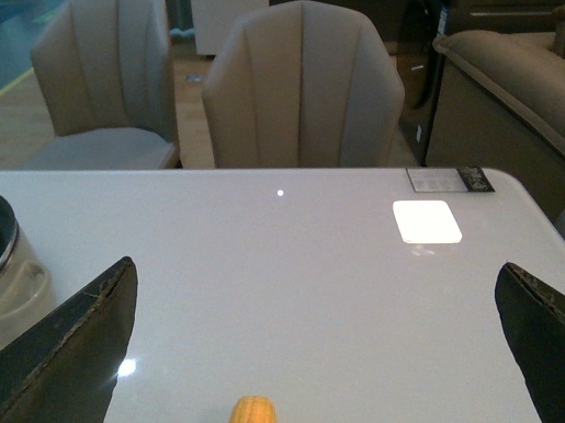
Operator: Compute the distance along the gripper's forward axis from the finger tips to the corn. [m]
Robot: Close to 0.137 metres.
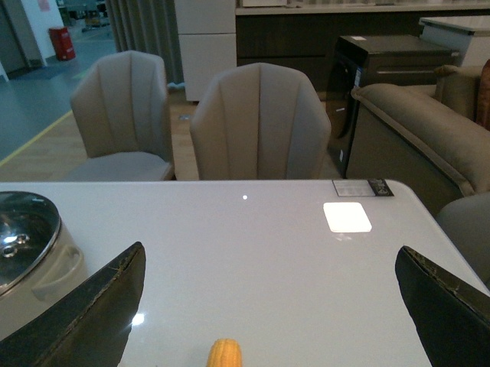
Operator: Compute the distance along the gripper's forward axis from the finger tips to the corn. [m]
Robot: Close to 0.138 metres.
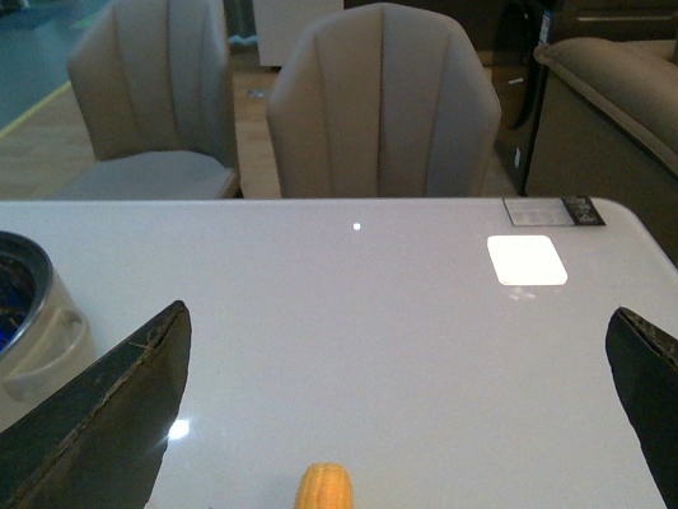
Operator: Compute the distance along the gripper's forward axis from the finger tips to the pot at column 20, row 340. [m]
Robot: Close to 0.197 metres.
